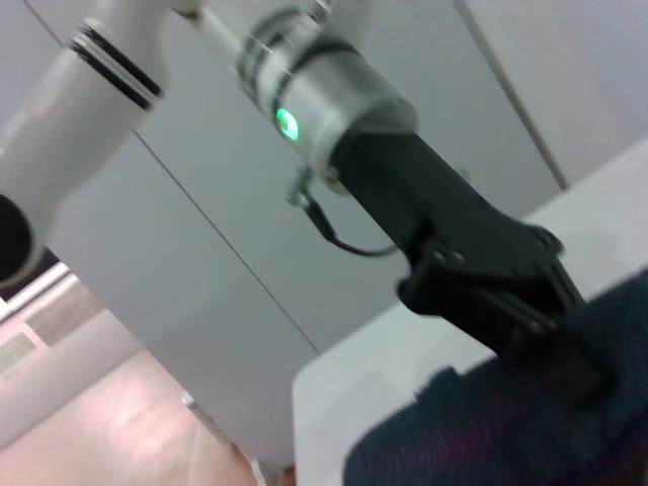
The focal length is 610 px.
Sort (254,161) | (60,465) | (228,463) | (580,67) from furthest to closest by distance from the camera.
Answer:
(60,465) → (228,463) → (254,161) → (580,67)

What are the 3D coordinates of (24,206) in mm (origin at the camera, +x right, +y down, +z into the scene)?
(-181, -23, 367)

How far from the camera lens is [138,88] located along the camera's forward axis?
0.362 metres

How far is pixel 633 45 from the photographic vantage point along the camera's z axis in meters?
0.782

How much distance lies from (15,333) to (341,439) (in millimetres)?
5319

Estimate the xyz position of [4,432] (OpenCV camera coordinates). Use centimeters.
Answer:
(-186.7, 107.6, 354.0)

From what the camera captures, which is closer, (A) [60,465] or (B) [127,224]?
(B) [127,224]

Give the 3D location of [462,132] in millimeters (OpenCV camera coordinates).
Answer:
(299, -257, 1395)

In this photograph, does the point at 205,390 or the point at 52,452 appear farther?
the point at 52,452

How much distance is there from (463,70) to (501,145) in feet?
0.644

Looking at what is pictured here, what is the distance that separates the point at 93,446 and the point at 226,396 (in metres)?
1.408

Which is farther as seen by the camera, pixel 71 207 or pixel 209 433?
pixel 209 433

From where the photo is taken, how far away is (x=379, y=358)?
654mm

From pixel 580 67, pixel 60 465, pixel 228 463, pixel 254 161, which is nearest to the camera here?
pixel 580 67

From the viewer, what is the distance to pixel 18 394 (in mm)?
3986

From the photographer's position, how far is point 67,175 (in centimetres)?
37.2

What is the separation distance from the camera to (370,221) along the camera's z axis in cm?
147.8

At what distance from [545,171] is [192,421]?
5.501 feet

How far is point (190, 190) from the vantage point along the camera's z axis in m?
1.426

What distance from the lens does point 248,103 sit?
134.7 centimetres

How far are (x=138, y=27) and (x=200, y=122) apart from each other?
102.3 cm

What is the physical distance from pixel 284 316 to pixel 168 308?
291 millimetres

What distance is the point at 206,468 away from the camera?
210.5cm
